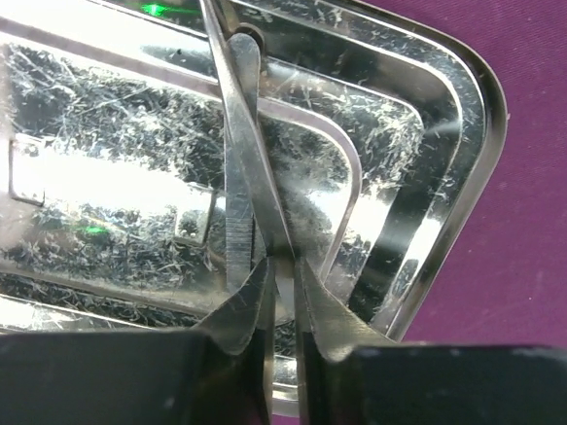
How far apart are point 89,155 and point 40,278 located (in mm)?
59

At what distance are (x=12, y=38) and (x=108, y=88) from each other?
3.1 cm

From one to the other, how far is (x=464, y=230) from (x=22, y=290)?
0.585 ft

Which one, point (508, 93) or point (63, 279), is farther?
point (63, 279)

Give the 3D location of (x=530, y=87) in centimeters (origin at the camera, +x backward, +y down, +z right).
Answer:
(-12.6, -4.2, 8.2)

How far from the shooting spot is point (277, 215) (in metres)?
0.14

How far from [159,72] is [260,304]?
8.1 cm

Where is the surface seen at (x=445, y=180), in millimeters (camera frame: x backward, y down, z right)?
(-138, -12, 59)

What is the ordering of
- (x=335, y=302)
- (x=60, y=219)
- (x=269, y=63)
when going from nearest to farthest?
1. (x=335, y=302)
2. (x=269, y=63)
3. (x=60, y=219)

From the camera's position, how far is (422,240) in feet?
0.48

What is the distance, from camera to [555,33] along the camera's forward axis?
0.393 ft

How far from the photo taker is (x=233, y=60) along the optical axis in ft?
0.40

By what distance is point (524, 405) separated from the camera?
0.097ft

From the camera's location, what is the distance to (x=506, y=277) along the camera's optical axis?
0.15 m

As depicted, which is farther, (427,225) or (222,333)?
(427,225)

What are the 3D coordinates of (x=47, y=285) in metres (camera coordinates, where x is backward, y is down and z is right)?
(-0.154, 0.030, -0.096)

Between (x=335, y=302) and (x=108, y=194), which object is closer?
(x=335, y=302)

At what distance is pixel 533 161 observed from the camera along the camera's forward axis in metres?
0.14

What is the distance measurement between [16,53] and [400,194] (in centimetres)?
13.6

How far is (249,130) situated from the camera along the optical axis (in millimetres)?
127

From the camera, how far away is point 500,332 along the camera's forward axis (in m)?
0.17

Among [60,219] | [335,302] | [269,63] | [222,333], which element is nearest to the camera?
[222,333]

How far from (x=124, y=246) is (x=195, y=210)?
0.107ft
